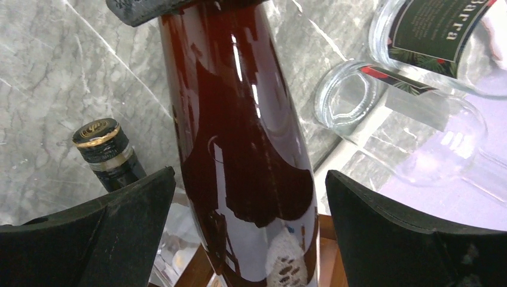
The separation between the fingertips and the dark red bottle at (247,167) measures 1.5 inches.
